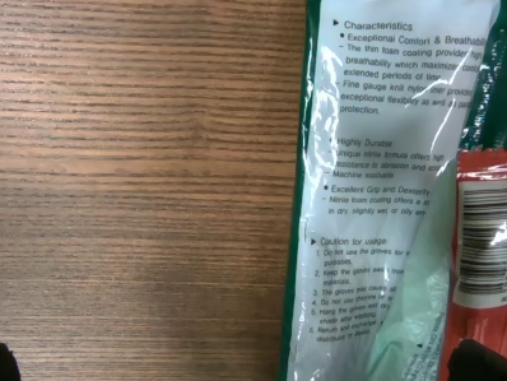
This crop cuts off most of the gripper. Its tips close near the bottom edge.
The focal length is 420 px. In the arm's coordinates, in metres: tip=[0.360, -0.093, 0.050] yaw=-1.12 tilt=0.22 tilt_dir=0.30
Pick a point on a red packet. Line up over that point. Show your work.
Red packet: at (494, 245)
Going straight down, the gripper lands at: (227, 272)
Offset right in the image ≈ 0.063 m
Offset up in the image ≈ 0.027 m
Image right, in the arm's axes = (cos(yaw), sin(yaw)) = (cos(-1.12), sin(-1.12)) = (0.436, -0.900)
Image up, in the arm's axes = (-sin(yaw), cos(yaw)) = (0.900, 0.436)
Move = offset right × image right + offset up × image up = 0.063 × (0.436, -0.900) + 0.027 × (0.900, 0.436) = (0.052, -0.045) m
Target = tip + move = (0.360, -0.093) + (0.052, -0.045) = (0.412, -0.138) m
Length of the move = √(0.052² + (-0.045)²) = 0.069 m
Lined up to begin with (within 0.02 m)? 0.069 ≥ 0.02, so no
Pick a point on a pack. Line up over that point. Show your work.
Pack: at (400, 219)
Going straight down, the gripper lands at: (227, 272)
Offset right in the image ≈ 0.057 m
Offset up in the image ≈ 0.024 m
Image right, in the arm's axes = (cos(yaw), sin(yaw)) = (cos(-1.12), sin(-1.12)) = (0.436, -0.900)
Image up, in the arm's axes = (-sin(yaw), cos(yaw)) = (0.900, 0.436)
Move = offset right × image right + offset up × image up = 0.057 × (0.436, -0.900) + 0.024 × (0.900, 0.436) = (0.046, -0.041) m
Target = tip + move = (0.360, -0.093) + (0.046, -0.041) = (0.406, -0.134) m
Length of the move = √(0.046² + (-0.041)²) = 0.062 m
Lined up to begin with (within 0.02 m)? 0.062 ≥ 0.02, so no
